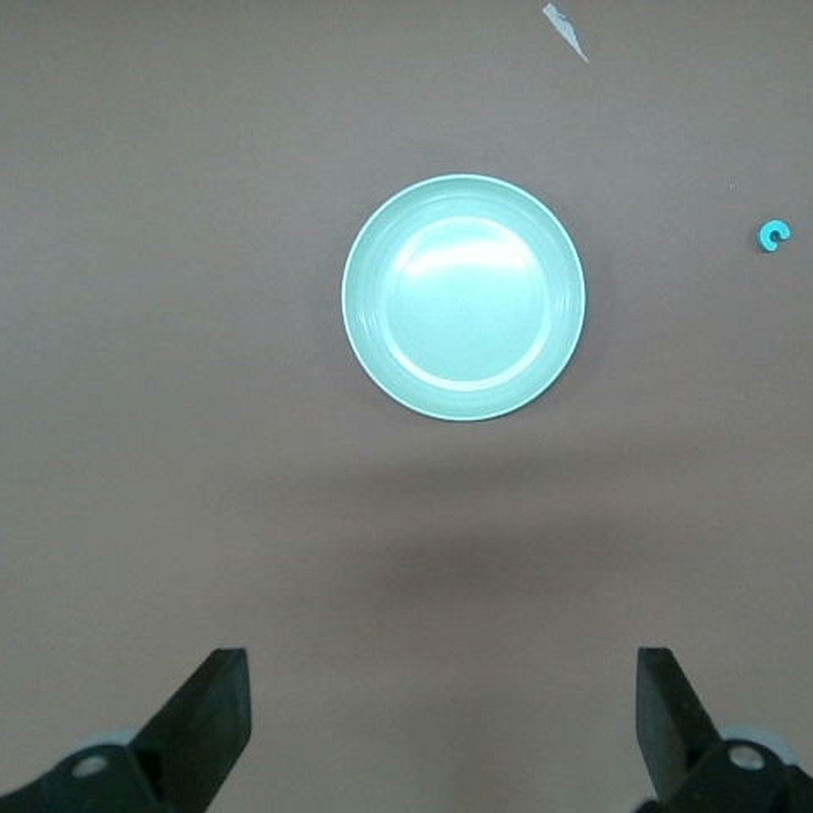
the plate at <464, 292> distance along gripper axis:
40 cm.
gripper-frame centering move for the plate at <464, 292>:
Left: 1 cm and up: 13 cm.
